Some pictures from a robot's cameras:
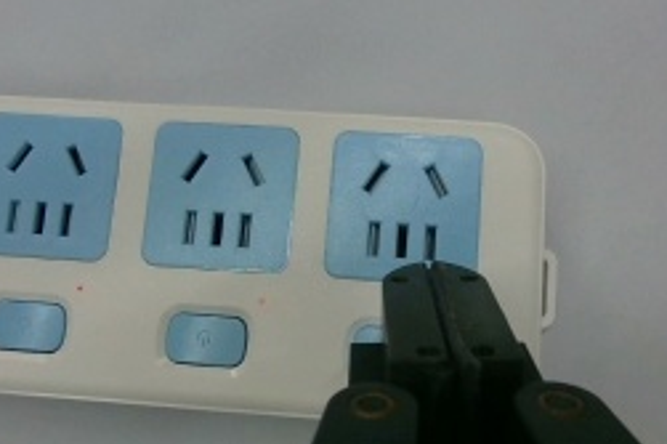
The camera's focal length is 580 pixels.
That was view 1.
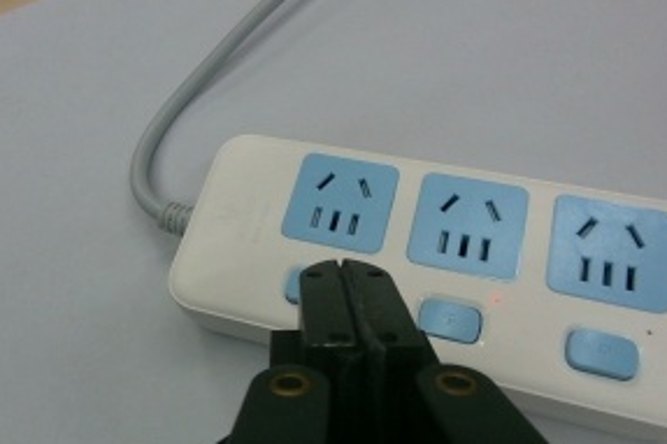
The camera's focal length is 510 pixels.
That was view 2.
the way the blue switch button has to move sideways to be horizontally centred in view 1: right.
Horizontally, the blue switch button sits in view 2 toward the right.
